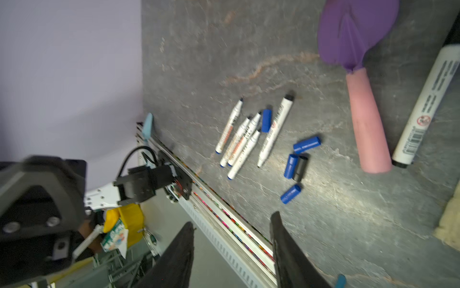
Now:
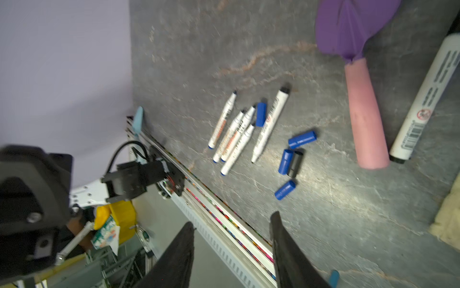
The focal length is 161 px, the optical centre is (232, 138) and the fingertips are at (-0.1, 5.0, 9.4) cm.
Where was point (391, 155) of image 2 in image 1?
[393, 160]
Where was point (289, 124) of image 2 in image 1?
[294, 129]
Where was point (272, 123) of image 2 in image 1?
[277, 129]
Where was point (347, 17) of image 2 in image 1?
[347, 30]
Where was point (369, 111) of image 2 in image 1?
[371, 118]
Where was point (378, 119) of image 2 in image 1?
[380, 125]
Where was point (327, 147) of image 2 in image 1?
[331, 152]
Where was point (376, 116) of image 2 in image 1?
[377, 122]
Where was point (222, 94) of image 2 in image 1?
[229, 101]
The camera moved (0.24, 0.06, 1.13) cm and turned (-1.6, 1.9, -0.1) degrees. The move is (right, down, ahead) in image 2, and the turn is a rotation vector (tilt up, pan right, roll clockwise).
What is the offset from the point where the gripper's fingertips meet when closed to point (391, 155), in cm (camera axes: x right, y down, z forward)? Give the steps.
Same point in image 1: (393, 160)
Lens distortion: small
With the camera's turn undone = (393, 160) rotated by (1.6, -1.9, 0.1) degrees = (382, 155)
Parallax in x = 382 - 391 = -9 px, too small to triangulate
Depth by eye ≈ 15.8 cm
Right of the camera = (x - centre x) × depth / focal length = (391 - 232) × 15.8 / 161 = 15.6 cm
Down from the camera = (y - centre y) × depth / focal length = (155 - 138) × 15.8 / 161 = 1.7 cm
From the fingertips = (right, down, depth) - fingertips = (15.6, 1.7, 15.8) - (-0.1, 5.0, 9.4) = (15.7, -3.3, 6.4) cm
Would the fingertips close on that exact spot? no
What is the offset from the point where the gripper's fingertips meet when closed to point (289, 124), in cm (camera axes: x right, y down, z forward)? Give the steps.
Same point in image 1: (294, 129)
Lens distortion: small
With the camera's turn undone = (294, 129) rotated by (1.6, -1.9, 0.1) degrees = (288, 125)
Parallax in x = 288 - 289 = -1 px, too small to triangulate
Depth by eye ≈ 23.1 cm
Right of the camera = (x - centre x) × depth / focal length = (289 - 232) × 23.1 / 161 = 8.2 cm
Down from the camera = (y - centre y) × depth / focal length = (124 - 138) × 23.1 / 161 = -2.0 cm
From the fingertips = (right, down, depth) - fingertips = (8.2, -2.0, 23.1) - (-0.1, 5.0, 9.4) = (8.3, -7.0, 13.7) cm
Would the fingertips close on that exact spot? no
